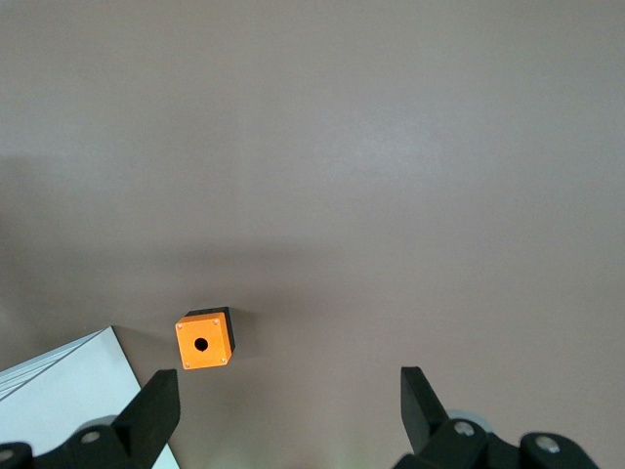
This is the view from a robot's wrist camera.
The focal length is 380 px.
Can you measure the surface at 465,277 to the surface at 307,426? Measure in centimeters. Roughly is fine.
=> 39 cm.
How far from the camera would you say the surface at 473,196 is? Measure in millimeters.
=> 617 mm.
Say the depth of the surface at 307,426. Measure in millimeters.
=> 678 mm.
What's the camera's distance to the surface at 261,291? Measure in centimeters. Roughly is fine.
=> 64 cm.
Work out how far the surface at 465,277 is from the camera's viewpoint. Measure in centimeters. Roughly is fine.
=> 64 cm.
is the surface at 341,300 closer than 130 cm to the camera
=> Yes.
